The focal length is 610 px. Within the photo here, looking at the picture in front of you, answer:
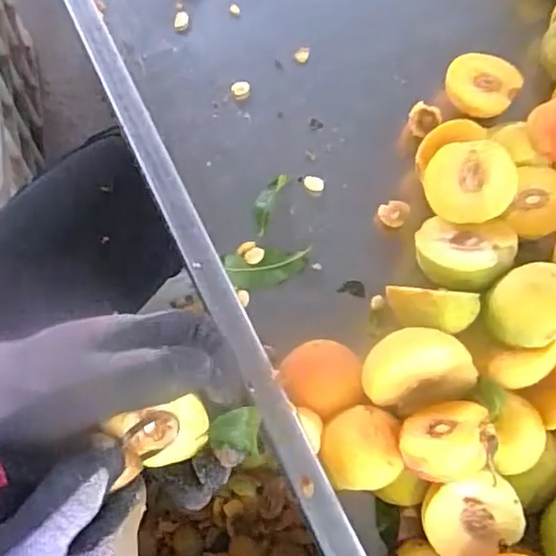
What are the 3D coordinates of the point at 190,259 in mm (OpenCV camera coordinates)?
(-62, -11, 408)

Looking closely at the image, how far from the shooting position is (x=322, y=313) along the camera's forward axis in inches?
18.00

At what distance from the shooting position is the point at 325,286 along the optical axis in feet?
1.521

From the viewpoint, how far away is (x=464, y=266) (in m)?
0.429

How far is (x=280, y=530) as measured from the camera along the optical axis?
54.5 centimetres

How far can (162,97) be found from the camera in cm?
51.7

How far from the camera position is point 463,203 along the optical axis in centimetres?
46.0

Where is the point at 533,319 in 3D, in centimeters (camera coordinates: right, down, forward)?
(15.6, 2.9, 39.9)

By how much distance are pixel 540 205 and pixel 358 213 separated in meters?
0.129

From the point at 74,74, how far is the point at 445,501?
859mm

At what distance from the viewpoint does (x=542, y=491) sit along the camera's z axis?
0.409 m

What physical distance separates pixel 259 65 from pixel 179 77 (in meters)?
0.069

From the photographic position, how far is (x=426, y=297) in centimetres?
40.5

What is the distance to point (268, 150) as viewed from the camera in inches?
19.74

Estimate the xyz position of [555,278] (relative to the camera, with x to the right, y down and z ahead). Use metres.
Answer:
(0.172, 0.003, 0.407)

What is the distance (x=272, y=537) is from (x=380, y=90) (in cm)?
40.9
